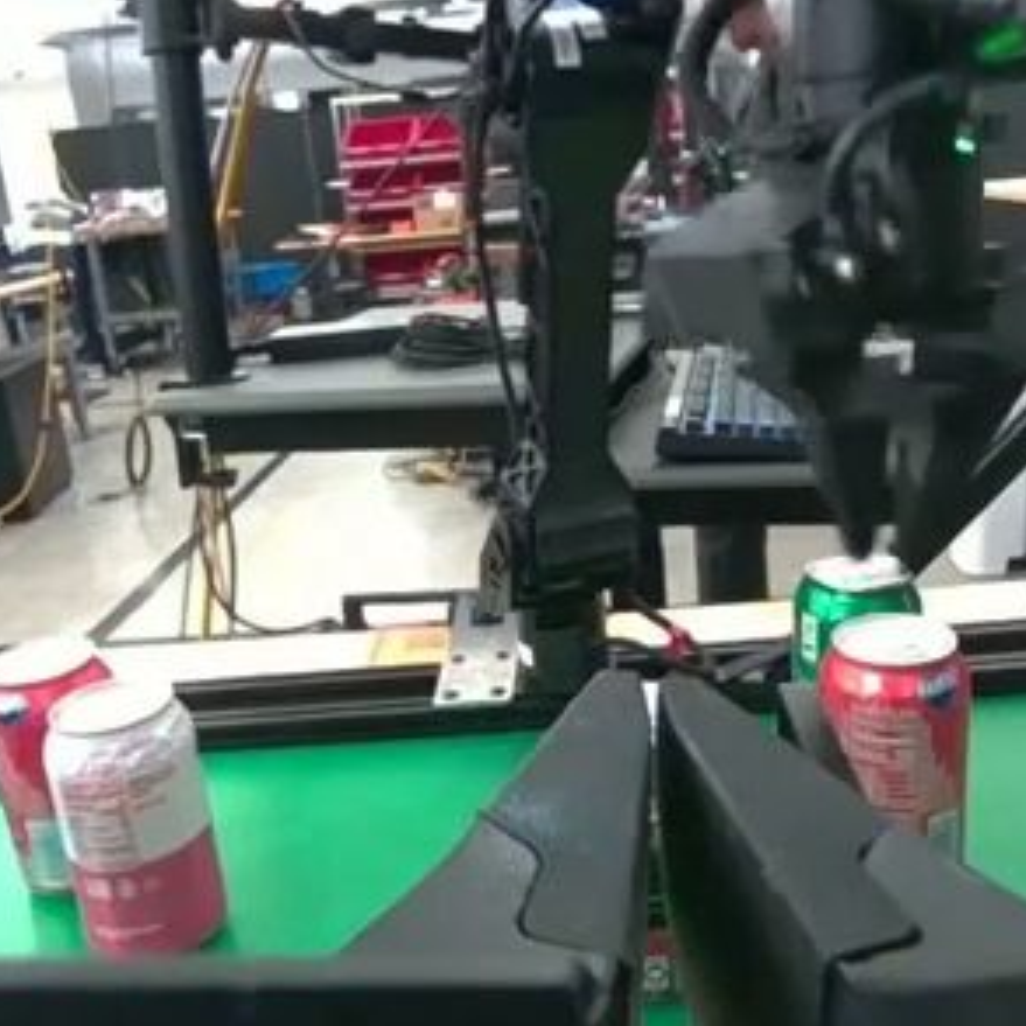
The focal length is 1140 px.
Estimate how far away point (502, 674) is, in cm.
74.6
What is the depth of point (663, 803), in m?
0.091
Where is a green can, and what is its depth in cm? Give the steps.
Location: (852, 586)
Edges: (792, 634), (901, 564)
Span in the image = √((901 - 792)² + (634 - 564)²) = 130 px
Physical span ≈ 6.6 cm
Distance from the camera = focal length × physical span / span in the image = 1140 × 6.6 / 130 = 57.9 cm
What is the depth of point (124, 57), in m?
5.005
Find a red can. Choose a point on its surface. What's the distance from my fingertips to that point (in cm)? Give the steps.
Where the fingertips would meet: pixel (651, 723), depth ≈ 11.0 cm
Red can: pixel (898, 674), depth ≈ 48.5 cm
Forward = object depth - fingertip depth = 48.5 - 11.0 = 37.5 cm
Right of the fingertips ≈ 14.1 cm
Down from the fingertips ≈ 4.5 cm
Distance = √(forward² + right² + down²) = √(37.5² + 14.1² + 4.5²) = 40.3 cm
